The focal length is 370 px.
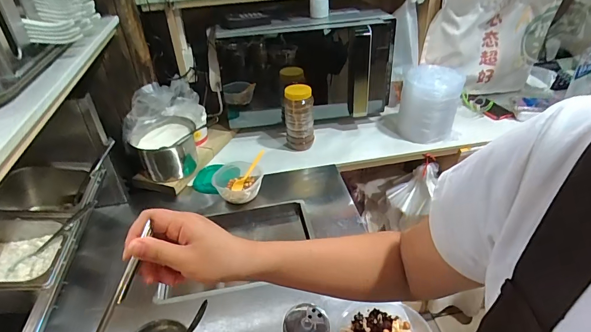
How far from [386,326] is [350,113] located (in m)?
0.734

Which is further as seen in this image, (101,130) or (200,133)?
(200,133)

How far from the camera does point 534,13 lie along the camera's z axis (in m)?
1.185

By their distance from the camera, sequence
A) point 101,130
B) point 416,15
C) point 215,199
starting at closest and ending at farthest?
point 101,130
point 215,199
point 416,15

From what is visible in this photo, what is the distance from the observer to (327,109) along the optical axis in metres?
1.202

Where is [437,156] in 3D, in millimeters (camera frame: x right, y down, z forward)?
(402, -26, 1049)

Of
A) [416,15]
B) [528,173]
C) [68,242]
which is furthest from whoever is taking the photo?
[416,15]

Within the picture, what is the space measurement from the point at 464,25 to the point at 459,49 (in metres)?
0.078

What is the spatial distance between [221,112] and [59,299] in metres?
0.614

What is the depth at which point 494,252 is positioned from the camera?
265 mm

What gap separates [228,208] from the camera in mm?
896

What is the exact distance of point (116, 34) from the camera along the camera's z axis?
0.833 metres

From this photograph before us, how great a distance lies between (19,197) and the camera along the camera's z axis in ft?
2.648

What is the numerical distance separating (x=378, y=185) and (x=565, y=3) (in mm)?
855

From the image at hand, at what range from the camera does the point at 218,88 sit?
1.049 metres

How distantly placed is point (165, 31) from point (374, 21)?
0.592 m

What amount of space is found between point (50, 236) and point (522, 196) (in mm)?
764

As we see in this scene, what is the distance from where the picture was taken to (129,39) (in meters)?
0.868

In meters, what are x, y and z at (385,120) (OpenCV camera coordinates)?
(0.282, -0.142, 1.165)

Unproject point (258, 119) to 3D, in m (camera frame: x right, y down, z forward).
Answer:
(-0.117, -0.149, 1.179)

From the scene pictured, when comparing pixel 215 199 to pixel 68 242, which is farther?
pixel 215 199

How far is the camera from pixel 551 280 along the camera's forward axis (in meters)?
0.226

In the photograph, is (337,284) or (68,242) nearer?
(337,284)
